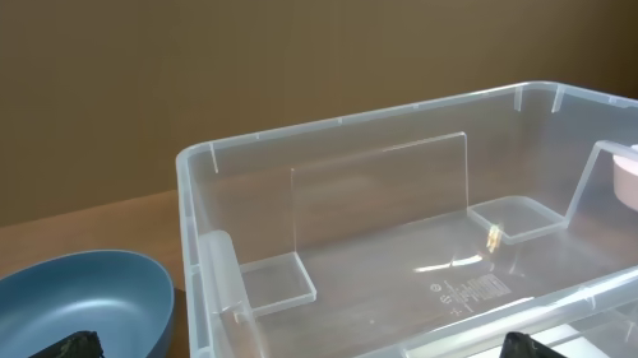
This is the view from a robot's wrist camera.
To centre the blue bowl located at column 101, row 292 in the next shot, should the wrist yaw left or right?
left

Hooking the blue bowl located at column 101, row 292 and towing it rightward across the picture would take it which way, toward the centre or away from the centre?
toward the centre

